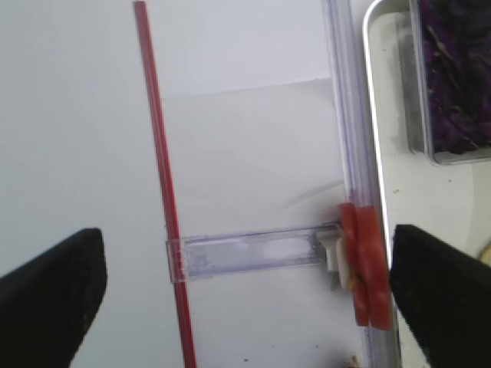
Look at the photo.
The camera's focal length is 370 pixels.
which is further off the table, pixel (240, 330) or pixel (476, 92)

Pixel (476, 92)

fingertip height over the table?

8 in

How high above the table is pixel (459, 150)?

1 in

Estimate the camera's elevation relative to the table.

13 in

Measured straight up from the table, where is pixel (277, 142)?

0 in

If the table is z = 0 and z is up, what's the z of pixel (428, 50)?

1 in

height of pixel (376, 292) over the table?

3 in

